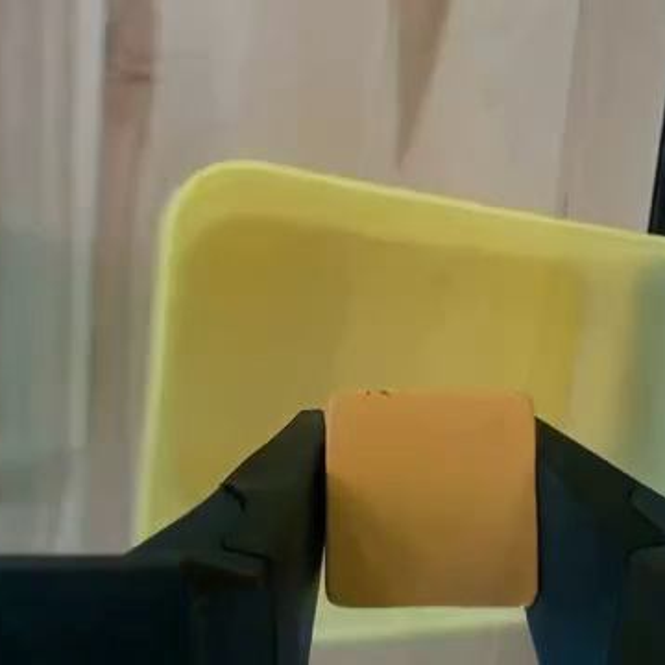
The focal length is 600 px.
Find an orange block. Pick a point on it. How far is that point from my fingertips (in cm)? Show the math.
Where the fingertips would meet: pixel (416, 442), depth ≈ 11.0 cm
Orange block: pixel (427, 453), depth ≈ 8.5 cm
Forward = object depth - fingertip depth = 8.5 - 11.0 = -2.5 cm
Right of the fingertips ≈ -0.1 cm
Down from the fingertips ≈ -0.3 cm
Total distance = √(forward² + right² + down²) = √((-2.5)² + (-0.1)² + (-0.3)²) = 2.5 cm
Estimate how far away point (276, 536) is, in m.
0.06
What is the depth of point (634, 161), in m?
0.26
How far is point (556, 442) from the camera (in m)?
0.09
